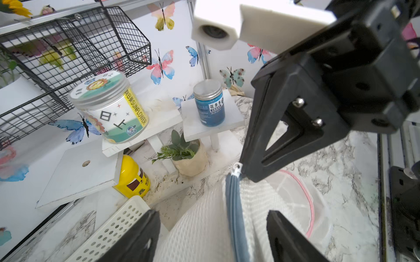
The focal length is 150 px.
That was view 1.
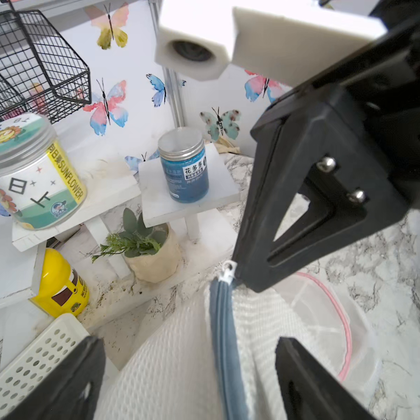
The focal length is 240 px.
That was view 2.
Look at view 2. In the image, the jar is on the left.
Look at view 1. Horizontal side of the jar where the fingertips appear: right
